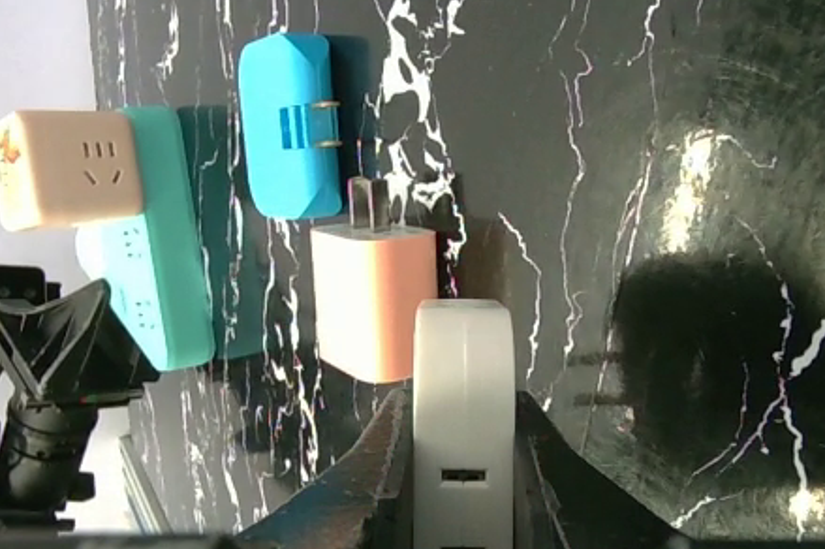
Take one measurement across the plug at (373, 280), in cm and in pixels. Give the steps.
True size ≈ 6.3 cm
Edge pixels: (373, 181), (373, 382)
Apparent size = 382 - 181 = 201 px
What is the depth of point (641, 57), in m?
0.15
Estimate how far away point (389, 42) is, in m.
0.22
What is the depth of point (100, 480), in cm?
84.6
